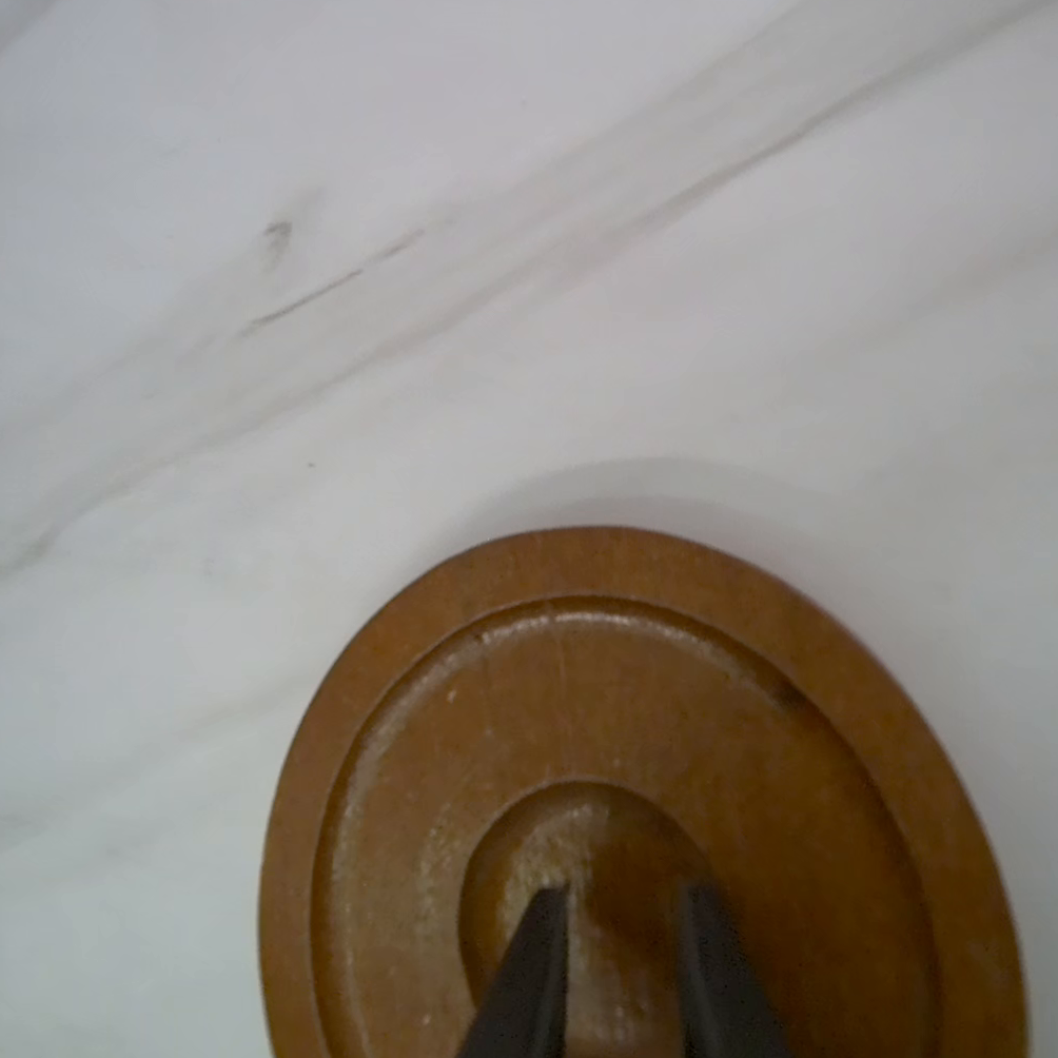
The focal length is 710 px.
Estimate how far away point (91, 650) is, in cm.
13.8
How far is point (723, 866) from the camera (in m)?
0.091
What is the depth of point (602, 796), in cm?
9.6
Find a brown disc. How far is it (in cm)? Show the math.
Position in the image: (600, 717)
Edge pixels: (263, 863), (994, 863)
Size in the image = 994 - 263 = 731 px
Real size ~ 10.0 cm
Distance from the camera = focal length * real size / size in the image = 710 * 10.0 / 731 = 9.7 cm
